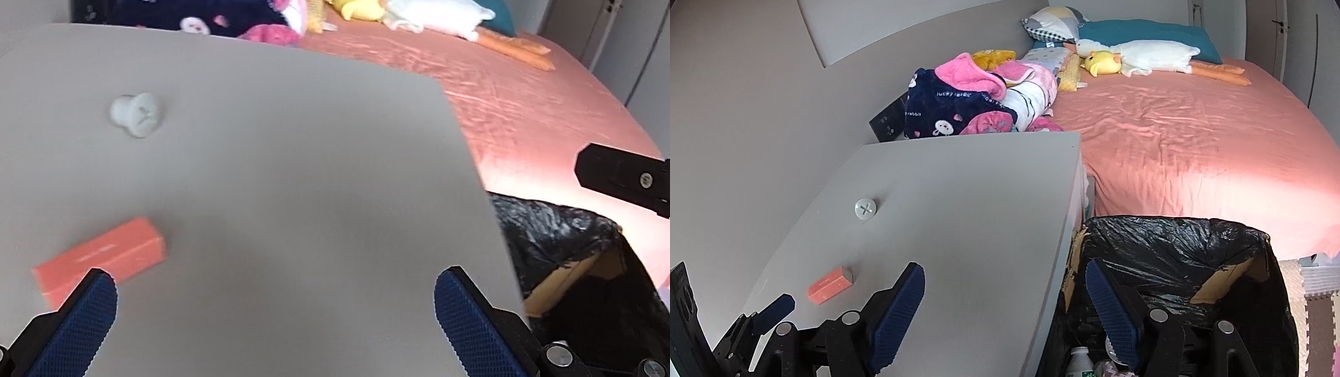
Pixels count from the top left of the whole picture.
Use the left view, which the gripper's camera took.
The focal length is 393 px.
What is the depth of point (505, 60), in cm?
139.4
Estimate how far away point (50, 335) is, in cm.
7.2
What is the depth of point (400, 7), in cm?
142.6
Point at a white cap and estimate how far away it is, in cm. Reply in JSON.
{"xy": [137, 113], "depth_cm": 25.7}
